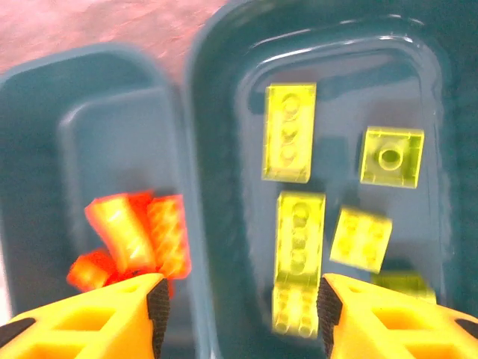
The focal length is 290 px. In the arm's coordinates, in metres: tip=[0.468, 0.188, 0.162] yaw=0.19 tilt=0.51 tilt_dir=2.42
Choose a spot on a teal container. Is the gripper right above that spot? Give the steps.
Teal container: at (95, 123)
Spot straight below the gripper: (295, 218)
Gap right in the picture ~ -0.178 m
Gap up in the picture ~ 0.073 m
Picture right, in the arm's axes = (cos(yaw), sin(yaw)) = (cos(0.19), sin(0.19)) = (0.982, 0.189)
Picture up, in the arm's axes = (-sin(yaw), cos(yaw)) = (-0.189, 0.982)
Move = gap right * picture right + gap up * picture up = -0.178 * (0.982, 0.189) + 0.073 * (-0.189, 0.982) = (-0.189, 0.038) m
Target = tip + move = (0.468, 0.188) + (-0.189, 0.038) = (0.279, 0.226) m
Distance to move = sqrt((-0.189)**2 + 0.038**2) = 0.193 m
Lined up (within 0.02 m)? 0.193 >= 0.02, so no
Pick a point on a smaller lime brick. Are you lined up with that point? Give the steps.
Smaller lime brick: at (392, 151)
Spot straight below the gripper: (295, 218)
Gap right in the picture ~ 0.058 m
Gap up in the picture ~ 0.046 m
Picture right, in the arm's axes = (cos(yaw), sin(yaw)) = (cos(0.19), sin(0.19)) = (0.982, 0.189)
Picture up, in the arm's axes = (-sin(yaw), cos(yaw)) = (-0.189, 0.982)
Move = gap right * picture right + gap up * picture up = 0.058 * (0.982, 0.189) + 0.046 * (-0.189, 0.982) = (0.048, 0.056) m
Target = tip + move = (0.468, 0.188) + (0.048, 0.056) = (0.516, 0.244) m
Distance to move = sqrt(0.048**2 + 0.056**2) = 0.074 m
Lined up (within 0.02 m)? 0.074 >= 0.02, so no
